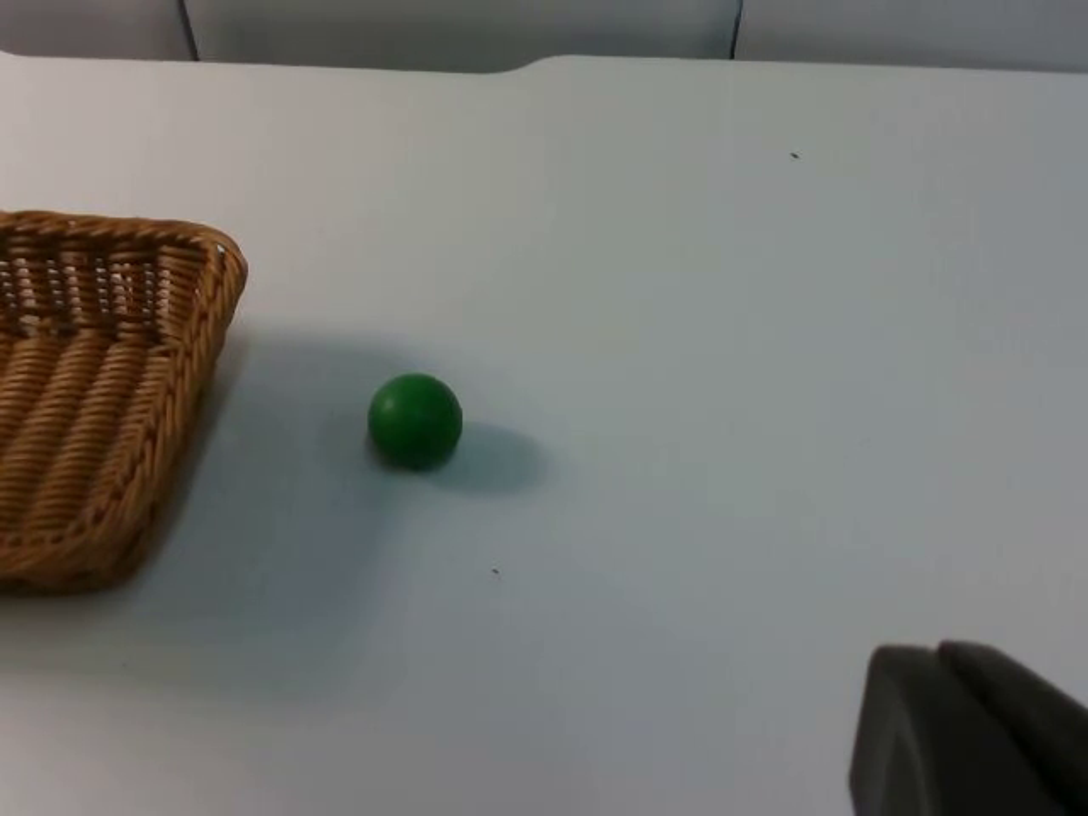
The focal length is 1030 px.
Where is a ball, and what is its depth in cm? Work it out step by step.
Location: (413, 420)
Endpoints: (415, 373), (415, 471)
Size in the image = 471 - 373 = 98 px
Actual size ≈ 4.6 cm
Depth = focal length · actual size / size in the image = 1030 · 4.6 / 98 = 48.3 cm
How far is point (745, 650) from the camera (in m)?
0.42
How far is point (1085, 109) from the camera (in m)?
0.71
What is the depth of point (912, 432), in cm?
50.5
